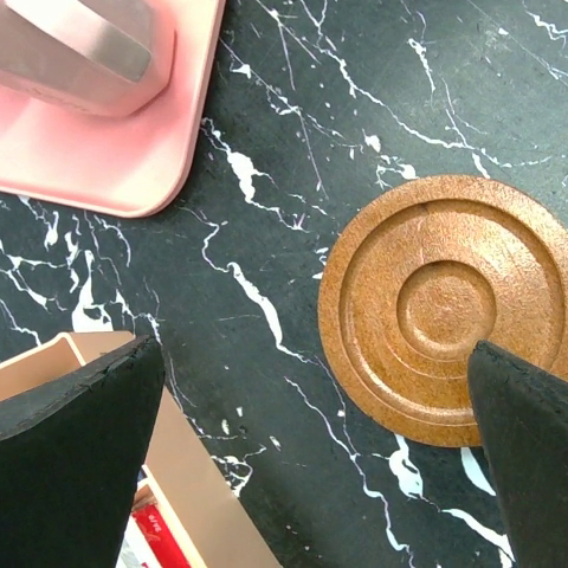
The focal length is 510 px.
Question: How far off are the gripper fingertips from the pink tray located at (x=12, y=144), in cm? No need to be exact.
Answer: ~28 centimetres

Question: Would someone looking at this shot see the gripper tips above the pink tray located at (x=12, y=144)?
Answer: no

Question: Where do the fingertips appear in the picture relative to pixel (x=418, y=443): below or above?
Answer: above

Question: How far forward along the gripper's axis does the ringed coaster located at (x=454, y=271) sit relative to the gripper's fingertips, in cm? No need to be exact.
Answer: ~6 centimetres

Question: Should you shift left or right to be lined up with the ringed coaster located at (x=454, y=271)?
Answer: right

